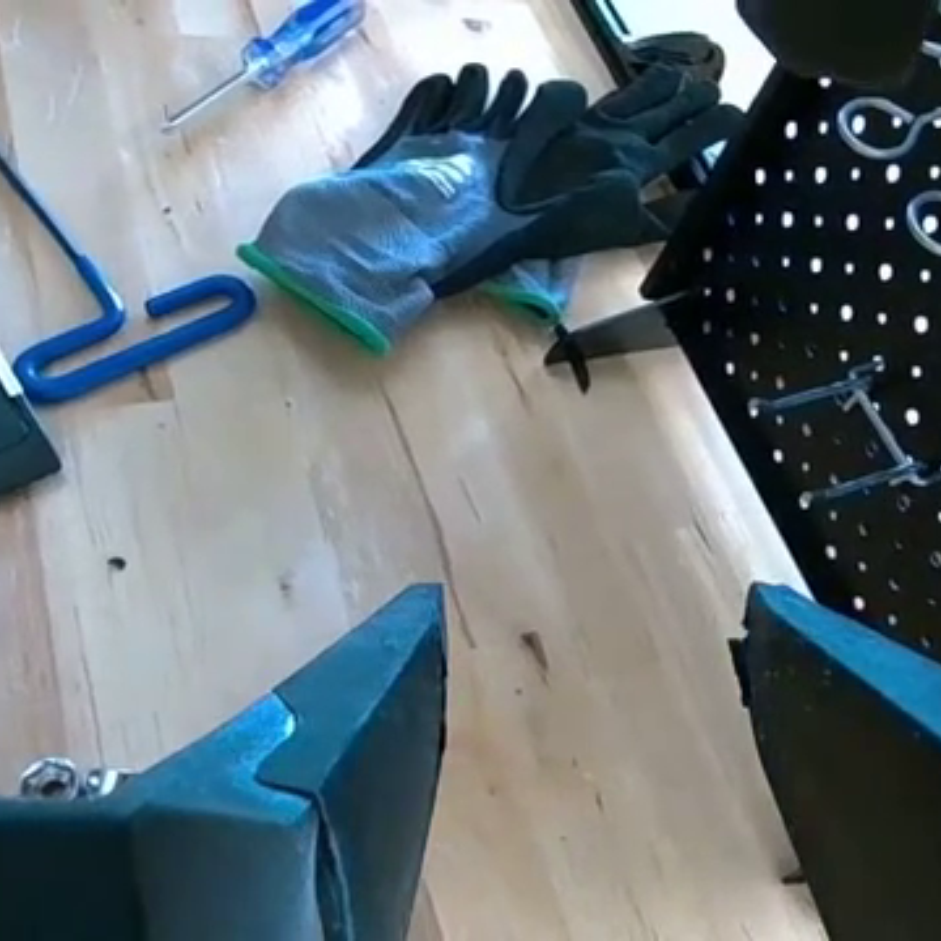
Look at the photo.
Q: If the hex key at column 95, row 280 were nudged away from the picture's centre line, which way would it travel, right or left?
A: left
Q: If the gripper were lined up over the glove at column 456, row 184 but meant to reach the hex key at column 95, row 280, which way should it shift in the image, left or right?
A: left
